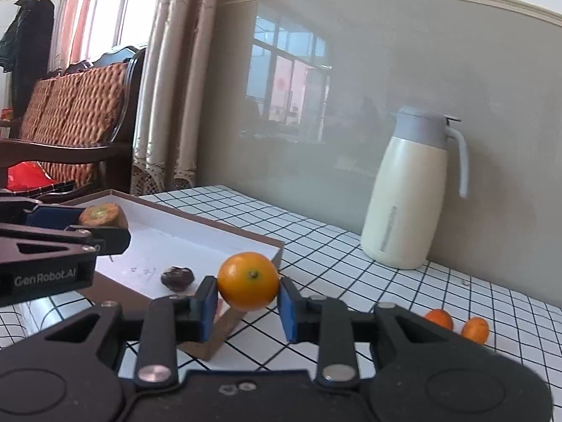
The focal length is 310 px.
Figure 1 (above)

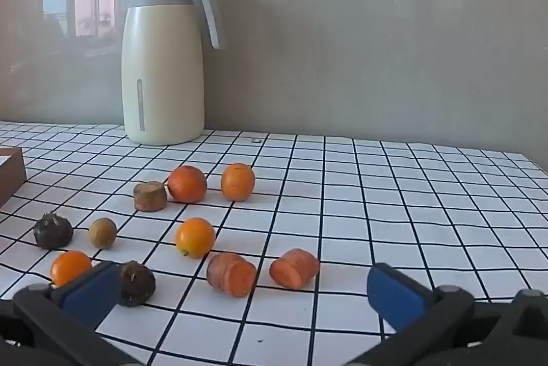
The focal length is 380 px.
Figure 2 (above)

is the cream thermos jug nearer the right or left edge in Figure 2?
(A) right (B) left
(B) left
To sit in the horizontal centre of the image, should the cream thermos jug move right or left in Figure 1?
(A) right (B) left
(B) left
